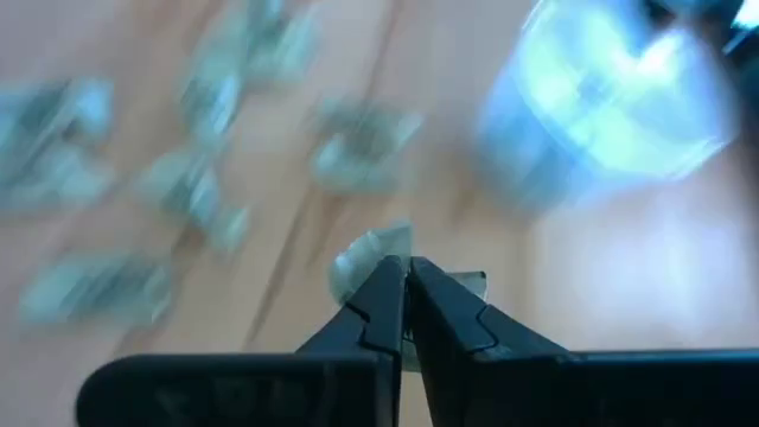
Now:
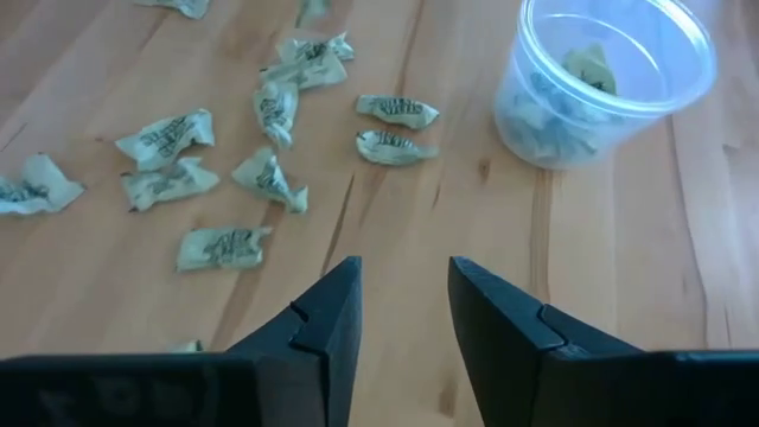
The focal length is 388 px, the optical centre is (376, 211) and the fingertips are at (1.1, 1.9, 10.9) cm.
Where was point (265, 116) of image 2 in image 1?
[189, 107]
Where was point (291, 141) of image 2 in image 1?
[223, 147]
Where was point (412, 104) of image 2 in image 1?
[385, 118]
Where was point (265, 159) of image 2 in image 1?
[185, 163]
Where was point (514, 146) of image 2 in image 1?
[498, 178]
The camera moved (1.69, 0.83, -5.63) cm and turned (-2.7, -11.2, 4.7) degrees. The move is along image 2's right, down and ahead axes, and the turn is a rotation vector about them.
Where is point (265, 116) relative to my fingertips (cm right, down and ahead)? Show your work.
In image 1: (189, 107)
Lens distortion: small
With the camera's turn undone = (189, 107) rotated by (2.7, 11.2, -4.7) degrees = (266, 107)
Shift in y = 107 - 116 = -9 px, too small to triangulate
Depth: about 25.0 cm
Right of the camera = (x - centre x) * depth / focal length = (265 - 376) * 25.0 / 388 = -7.2 cm
Down from the camera = (y - centre y) * depth / focal length = (116 - 211) * 25.0 / 388 = -6.1 cm
From the fingertips = (right, down, depth) - fingertips = (-7.2, -6.1, 25.0) - (1.1, 1.9, 10.9) = (-8.3, -8.0, 14.1) cm
If I closed now, would that point be between the fingertips? no
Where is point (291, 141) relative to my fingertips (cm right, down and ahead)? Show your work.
In image 1: (223, 147)
Lens distortion: small
With the camera's turn undone = (223, 147) rotated by (2.7, 11.2, -4.7) degrees = (299, 141)
Shift in x = 299 - 291 = 8 px, too small to triangulate
Depth: about 24.5 cm
Right of the camera = (x - centre x) * depth / focal length = (291 - 376) * 24.5 / 388 = -5.4 cm
Down from the camera = (y - centre y) * depth / focal length = (141 - 211) * 24.5 / 388 = -4.4 cm
From the fingertips = (right, down, depth) - fingertips = (-5.4, -4.4, 24.5) - (1.1, 1.9, 10.9) = (-6.5, -6.3, 13.6) cm
If I closed now, would that point be between the fingertips? no
